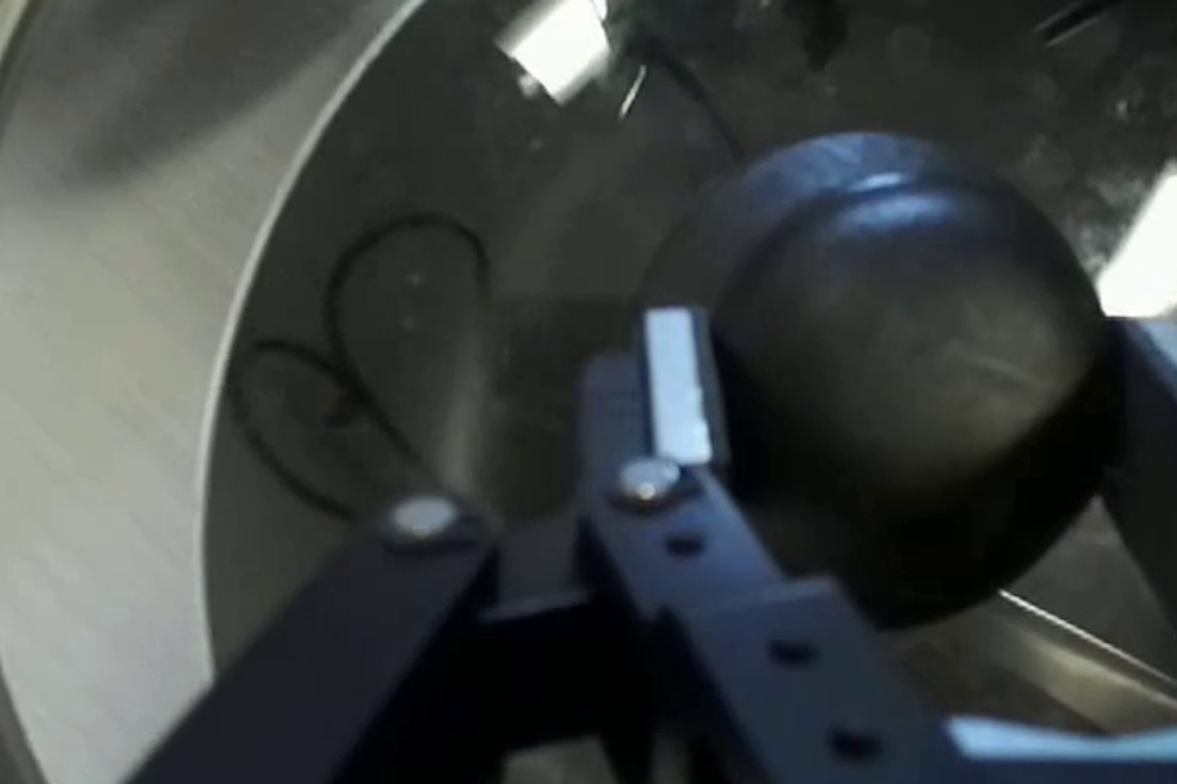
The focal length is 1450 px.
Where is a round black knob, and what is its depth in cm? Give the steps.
Pixel: (885, 280)
Edge pixels: (806, 143), (999, 586)
Size in the image = sqrt((999 - 806)**2 + (586 - 143)**2) = 483 px
True size ~ 5.5 cm
Depth = focal length * true size / size in the image = 1450 * 5.5 / 483 = 16.5 cm
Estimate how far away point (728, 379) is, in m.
0.16
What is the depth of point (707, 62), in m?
0.22
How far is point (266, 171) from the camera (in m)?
0.34
